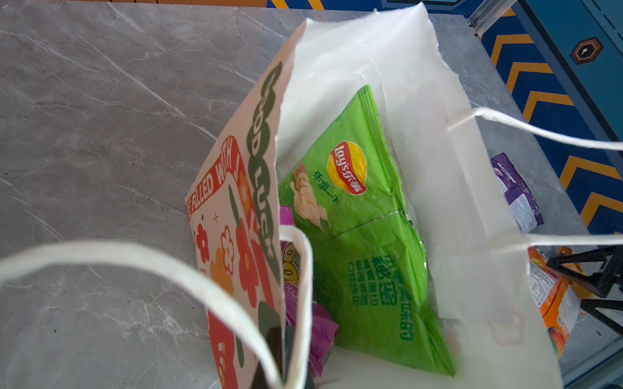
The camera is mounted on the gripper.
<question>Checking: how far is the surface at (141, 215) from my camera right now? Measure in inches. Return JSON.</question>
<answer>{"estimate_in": 12.1}</answer>
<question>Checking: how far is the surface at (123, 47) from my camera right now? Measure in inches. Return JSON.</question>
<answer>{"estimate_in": 14.5}</answer>
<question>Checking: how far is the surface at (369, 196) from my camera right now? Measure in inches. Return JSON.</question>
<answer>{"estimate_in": 8.3}</answer>
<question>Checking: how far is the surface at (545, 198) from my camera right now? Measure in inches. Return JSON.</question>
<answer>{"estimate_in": 22.7}</answer>
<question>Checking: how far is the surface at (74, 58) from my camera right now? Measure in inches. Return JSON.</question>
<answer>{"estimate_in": 13.3}</answer>
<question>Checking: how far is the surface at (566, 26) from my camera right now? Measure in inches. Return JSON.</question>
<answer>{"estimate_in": 24.6}</answer>
